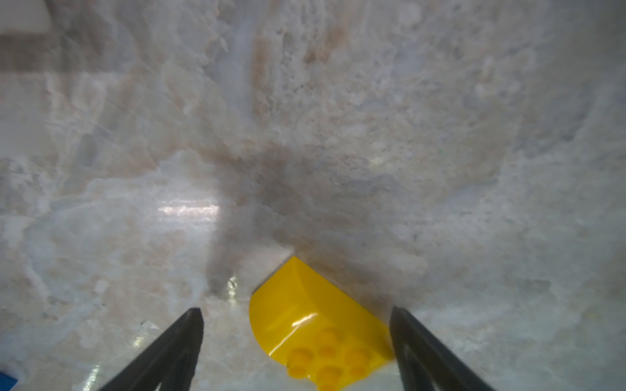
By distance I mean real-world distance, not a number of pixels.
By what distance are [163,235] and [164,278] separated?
0.023m

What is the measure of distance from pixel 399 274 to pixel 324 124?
66 millimetres

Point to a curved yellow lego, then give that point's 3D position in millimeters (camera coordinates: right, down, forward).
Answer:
(315,338), at (6, 48, 79)

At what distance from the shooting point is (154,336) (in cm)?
11.8

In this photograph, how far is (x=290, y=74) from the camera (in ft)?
0.207

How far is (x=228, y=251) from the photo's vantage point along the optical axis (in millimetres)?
91

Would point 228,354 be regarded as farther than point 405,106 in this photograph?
Yes

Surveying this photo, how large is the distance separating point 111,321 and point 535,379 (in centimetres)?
22.6

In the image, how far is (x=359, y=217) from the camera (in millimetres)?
81

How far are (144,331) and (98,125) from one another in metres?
0.102

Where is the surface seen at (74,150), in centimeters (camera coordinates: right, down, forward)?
(-7.7, -1.5, 7.6)

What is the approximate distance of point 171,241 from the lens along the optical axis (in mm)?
91

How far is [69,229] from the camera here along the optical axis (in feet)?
0.298

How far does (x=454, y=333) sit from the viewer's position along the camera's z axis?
105 millimetres

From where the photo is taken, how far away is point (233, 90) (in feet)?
0.215

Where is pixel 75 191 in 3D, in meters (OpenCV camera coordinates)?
(-0.084, -0.002, 0.083)

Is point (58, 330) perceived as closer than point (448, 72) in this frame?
No

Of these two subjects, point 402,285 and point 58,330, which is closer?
point 402,285
